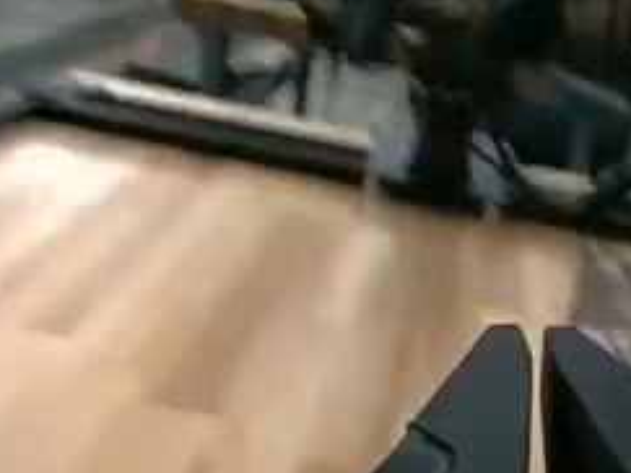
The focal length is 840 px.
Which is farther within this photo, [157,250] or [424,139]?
[424,139]

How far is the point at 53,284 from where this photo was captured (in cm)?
52.3

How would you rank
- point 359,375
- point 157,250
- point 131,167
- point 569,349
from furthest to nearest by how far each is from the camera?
point 131,167
point 157,250
point 359,375
point 569,349

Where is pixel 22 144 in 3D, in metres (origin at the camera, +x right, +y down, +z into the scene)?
(-0.231, -0.075, 0.731)

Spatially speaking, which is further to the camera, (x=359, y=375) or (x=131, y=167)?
(x=131, y=167)

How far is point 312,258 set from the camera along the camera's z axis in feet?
1.97

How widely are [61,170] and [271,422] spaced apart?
1.157 feet

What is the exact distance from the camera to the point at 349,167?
769mm

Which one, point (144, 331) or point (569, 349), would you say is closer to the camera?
point (569, 349)

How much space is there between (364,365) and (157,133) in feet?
1.26

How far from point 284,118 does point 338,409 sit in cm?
49.1

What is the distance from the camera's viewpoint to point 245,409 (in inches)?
16.81

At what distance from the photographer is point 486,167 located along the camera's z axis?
752 mm

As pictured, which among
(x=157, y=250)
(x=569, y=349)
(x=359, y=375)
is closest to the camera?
(x=569, y=349)

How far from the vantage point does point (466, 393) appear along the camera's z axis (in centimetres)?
8.3

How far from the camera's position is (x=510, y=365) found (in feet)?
0.29

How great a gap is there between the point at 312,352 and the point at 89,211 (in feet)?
0.74

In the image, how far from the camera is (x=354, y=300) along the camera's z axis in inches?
21.79

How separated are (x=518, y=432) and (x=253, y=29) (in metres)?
1.75

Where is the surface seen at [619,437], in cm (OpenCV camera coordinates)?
(2.7, 1.8, 7.1)

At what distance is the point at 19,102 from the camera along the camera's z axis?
78.5cm

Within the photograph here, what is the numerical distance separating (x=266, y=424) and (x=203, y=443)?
32 mm

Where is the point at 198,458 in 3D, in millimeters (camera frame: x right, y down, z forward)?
(-50, 98, 391)
